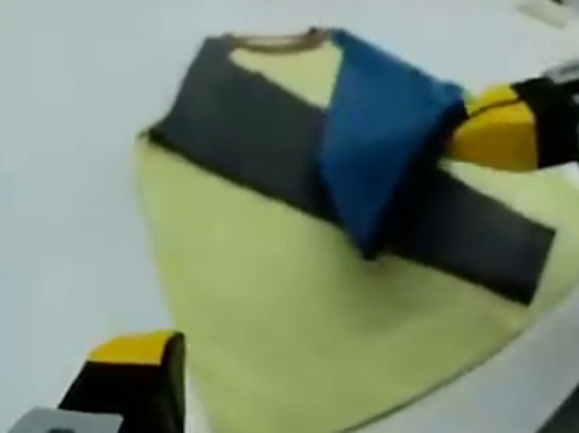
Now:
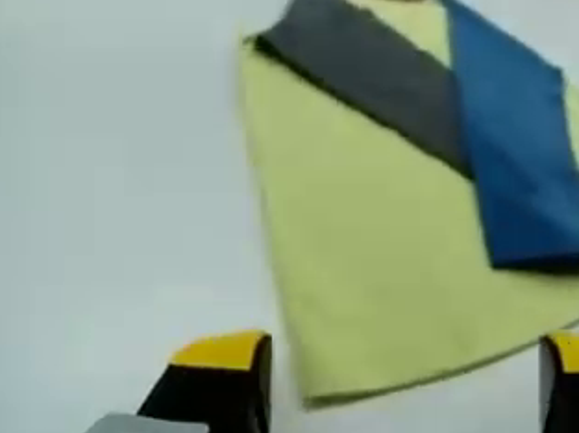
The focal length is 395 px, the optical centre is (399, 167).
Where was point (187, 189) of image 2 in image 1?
[109, 291]
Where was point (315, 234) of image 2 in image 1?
[219, 316]
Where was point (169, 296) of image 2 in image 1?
hidden
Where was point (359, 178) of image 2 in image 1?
[255, 255]
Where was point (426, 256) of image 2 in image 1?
[322, 320]
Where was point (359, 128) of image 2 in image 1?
[254, 204]
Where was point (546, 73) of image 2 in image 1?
[452, 97]
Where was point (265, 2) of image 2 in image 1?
[167, 83]
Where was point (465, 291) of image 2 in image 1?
[363, 348]
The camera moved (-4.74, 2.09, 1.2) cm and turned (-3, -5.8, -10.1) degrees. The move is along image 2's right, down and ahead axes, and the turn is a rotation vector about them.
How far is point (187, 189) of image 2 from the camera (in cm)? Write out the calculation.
Match in image 1: (109, 291)
Lens distortion: too large to triangulate
Estimated depth ~ 17.3 cm
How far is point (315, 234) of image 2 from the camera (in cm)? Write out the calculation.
Match in image 1: (219, 316)
Lens distortion: too large to triangulate
Estimated depth ~ 18.2 cm
